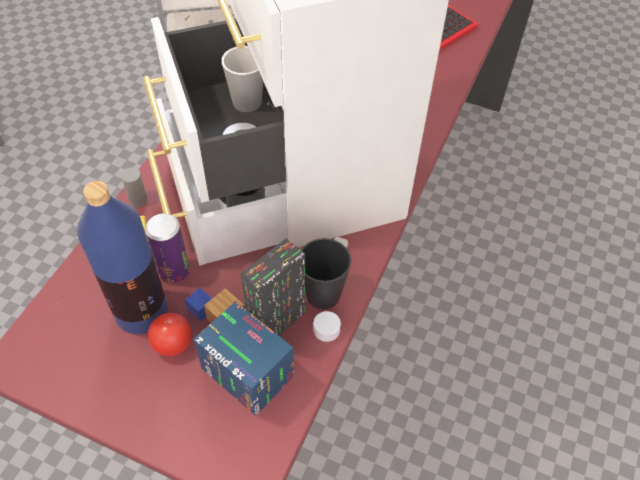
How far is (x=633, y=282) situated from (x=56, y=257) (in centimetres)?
186.8

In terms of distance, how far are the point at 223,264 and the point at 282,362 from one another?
268mm

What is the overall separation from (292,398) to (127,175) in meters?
0.49

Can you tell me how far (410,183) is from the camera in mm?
1192

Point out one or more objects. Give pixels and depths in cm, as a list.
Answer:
- block [198, 303]: 112.3 cm
- cap [326, 326]: 111.3 cm

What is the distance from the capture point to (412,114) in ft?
3.45

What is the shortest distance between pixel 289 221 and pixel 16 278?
1394 millimetres

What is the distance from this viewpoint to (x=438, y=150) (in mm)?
1375

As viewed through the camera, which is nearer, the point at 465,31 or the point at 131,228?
the point at 131,228

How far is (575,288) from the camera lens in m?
2.22

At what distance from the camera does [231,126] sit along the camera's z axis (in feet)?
3.73

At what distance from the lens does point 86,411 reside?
1.05 m

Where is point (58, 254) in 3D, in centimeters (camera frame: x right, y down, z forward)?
(-85.2, 4.7, 226.1)

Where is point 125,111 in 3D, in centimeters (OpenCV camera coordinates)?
(-74.4, -49.2, 265.4)

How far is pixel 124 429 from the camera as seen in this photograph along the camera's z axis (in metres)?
1.03

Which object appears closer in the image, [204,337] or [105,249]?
[105,249]

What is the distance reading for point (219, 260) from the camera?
1212 mm

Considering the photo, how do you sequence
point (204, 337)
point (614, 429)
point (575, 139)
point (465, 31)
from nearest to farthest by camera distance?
point (204, 337) < point (465, 31) < point (614, 429) < point (575, 139)
